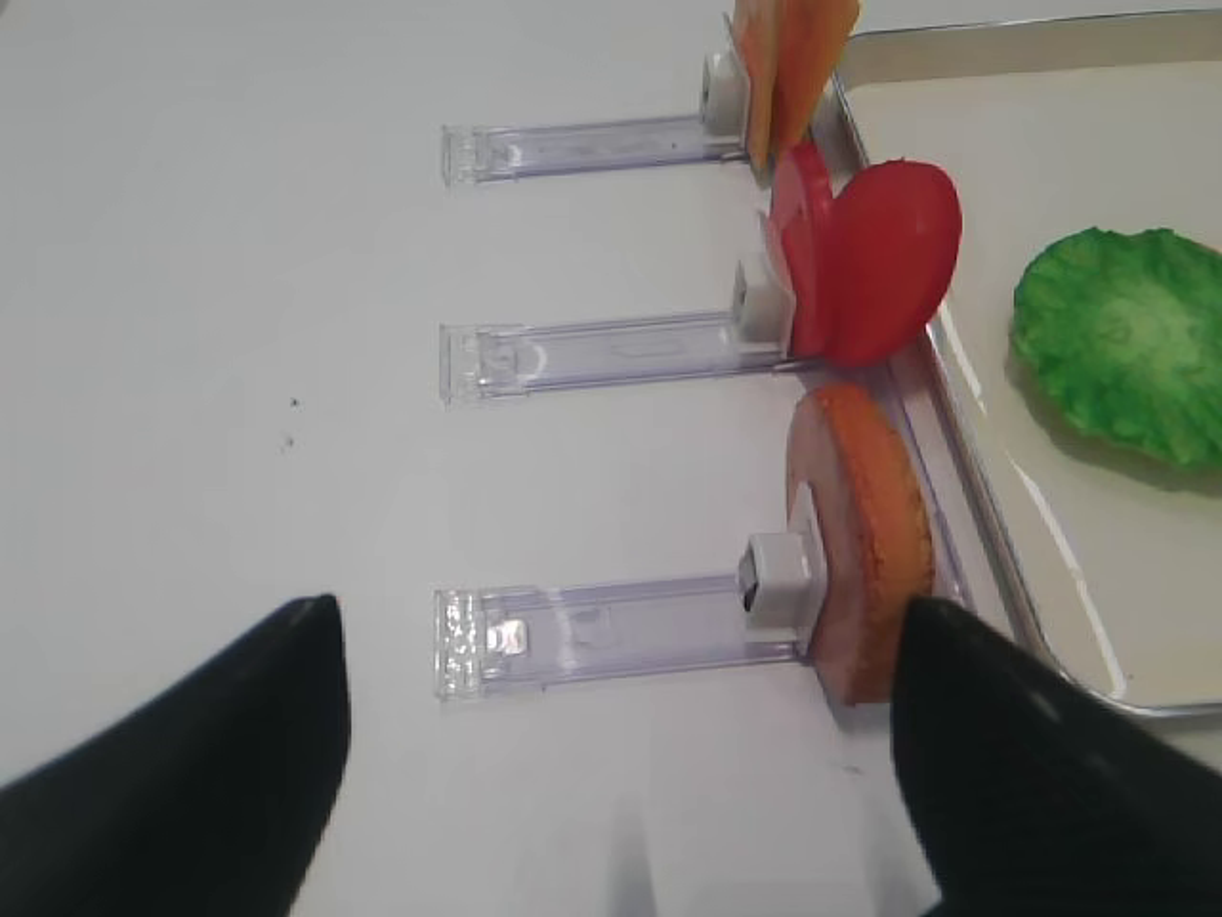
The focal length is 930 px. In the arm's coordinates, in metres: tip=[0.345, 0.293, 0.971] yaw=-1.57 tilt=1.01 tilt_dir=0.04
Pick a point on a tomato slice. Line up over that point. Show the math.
Tomato slice: pixel (898, 218)
Where the gripper would land: (658, 899)
Error right in the image ~ 0.093 m
Error up in the image ~ 0.198 m
Image right, in the arm's axes = (cos(yaw), sin(yaw)) = (cos(-1.57), sin(-1.57)) = (0.001, -1.000)
Image up, in the arm's axes = (-sin(yaw), cos(yaw)) = (1.000, 0.001)
Move = error right * image right + error up * image up = 0.093 * (0.001, -1.000) + 0.198 * (1.000, 0.001) = (0.198, -0.093) m
Goal = tip + move = (0.345, 0.293) + (0.198, -0.093) = (0.543, 0.200) m
Distance to move = sqrt(0.198**2 + (-0.093)**2) = 0.219 m
Lined up to begin with (within 0.02 m)? 0.219 >= 0.02, so no
